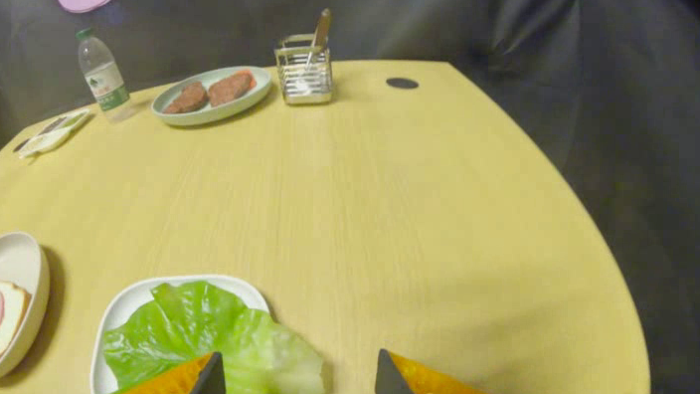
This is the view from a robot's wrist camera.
- How far away does the spot at (451, 65) sit from the point where this was shot? (Unit: cm)
- around 72.5 cm
- How far does the spot at (468, 363) lie from the point of view of this shot? (Unit: cm)
- around 19.3 cm
- How far into the scene is the spot at (266, 313), counting from the camera? (Unit: cm)
- around 20.3 cm
- What's the spatial distance between the spot at (105, 325) and the spot at (90, 41)? (Unit: cm)
- around 55.4 cm
- I want to know how far the spot at (266, 313) is from the spot at (389, 309). (Unit: cm)
- around 9.1 cm
- Of the spot at (389, 309) and the spot at (234, 124), which one is farther from the camera?
- the spot at (234, 124)
